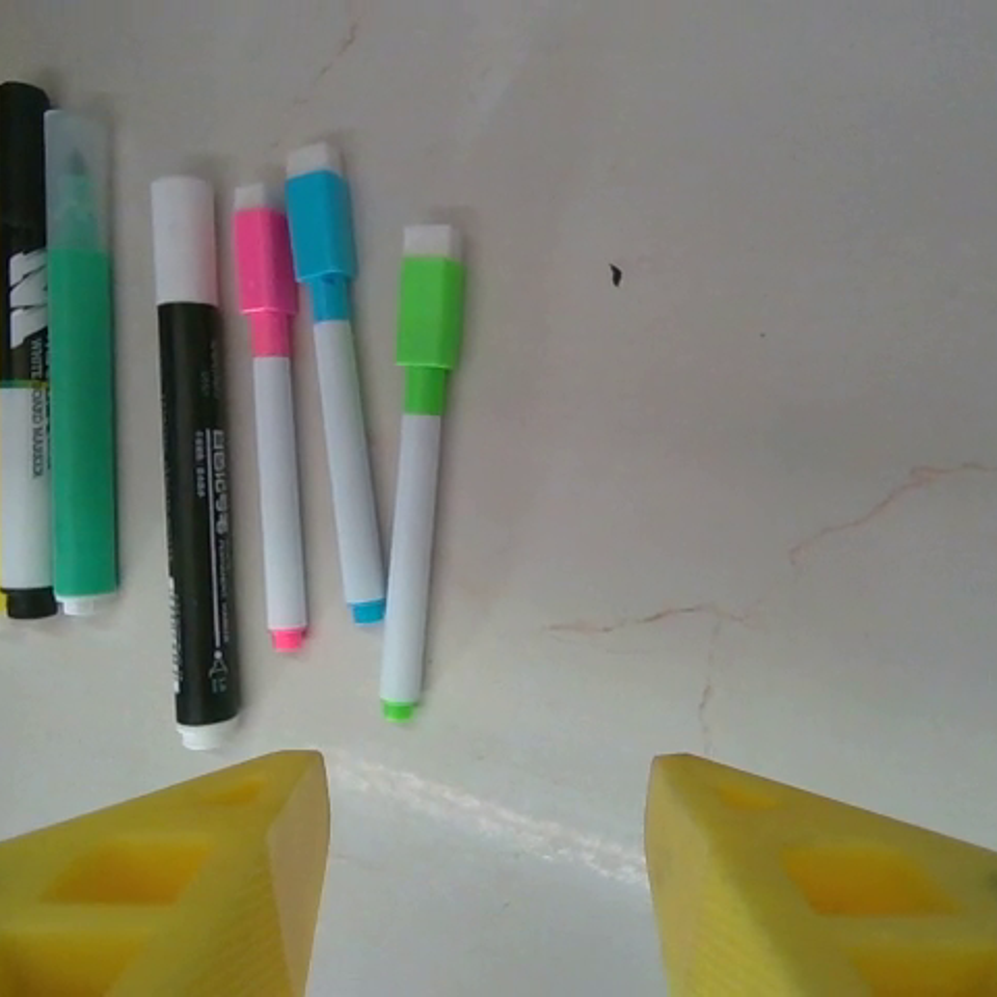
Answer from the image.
Horizontal position check: is the black-and-white marker @ (21, 352) right or left of the blue cap @ (320, 219) in the image?
left

State whether the pink cap @ (262, 260) lies to the right or left of the green cap @ (430, 306) as seen in the image.
left

is the robot's hand on the left or right of the green highlighter @ (82, 395) in this shot?
right

Is the green cap @ (430, 306) down or up from the black marker @ (192, 476) as it appears in the image?
up

